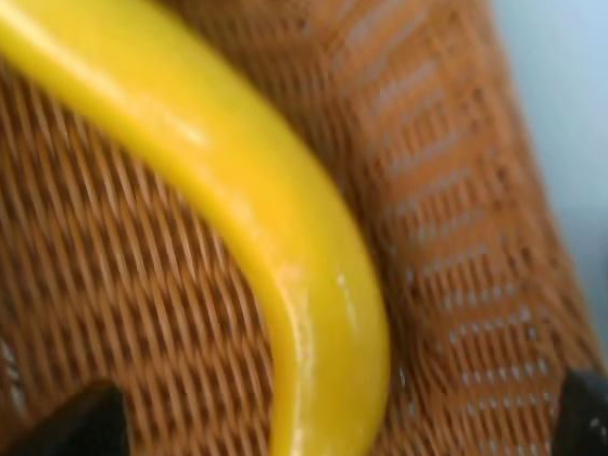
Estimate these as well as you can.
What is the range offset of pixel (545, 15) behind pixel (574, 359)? The front-to-back separation from pixel (574, 359) back to pixel (545, 15) is 103 millimetres.
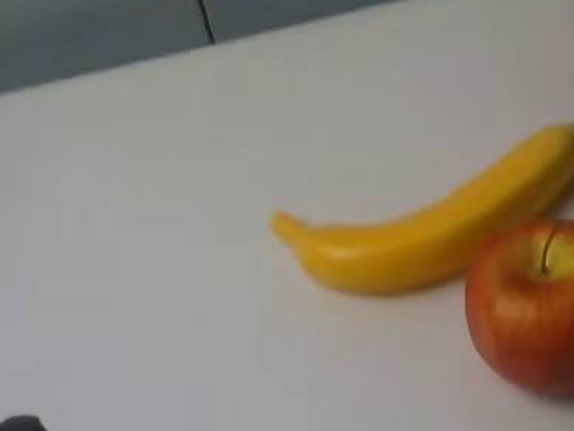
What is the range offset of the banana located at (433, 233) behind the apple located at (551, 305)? The front-to-back separation from the apple located at (551, 305) back to the banana located at (433, 233) is 90 millimetres.
